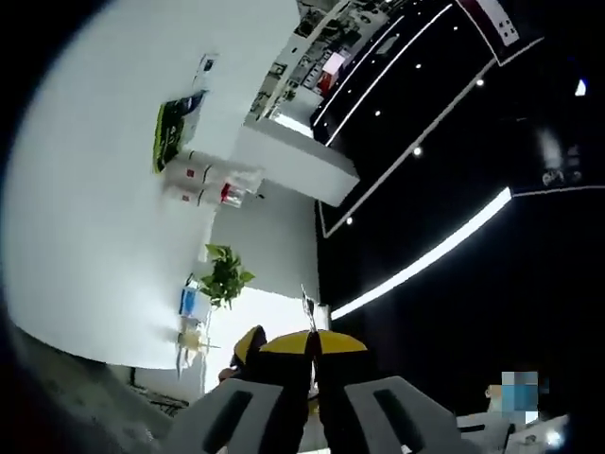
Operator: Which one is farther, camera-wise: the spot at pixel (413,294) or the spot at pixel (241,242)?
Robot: The spot at pixel (241,242)
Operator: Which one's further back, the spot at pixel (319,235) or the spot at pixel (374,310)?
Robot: The spot at pixel (319,235)
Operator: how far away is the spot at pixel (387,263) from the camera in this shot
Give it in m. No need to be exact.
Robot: 2.6 metres
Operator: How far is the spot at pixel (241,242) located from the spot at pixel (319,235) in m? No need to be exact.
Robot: 1.6 metres
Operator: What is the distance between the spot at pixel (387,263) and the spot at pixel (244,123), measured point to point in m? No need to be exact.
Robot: 2.8 metres
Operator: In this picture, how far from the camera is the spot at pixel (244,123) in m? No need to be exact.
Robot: 2.3 metres
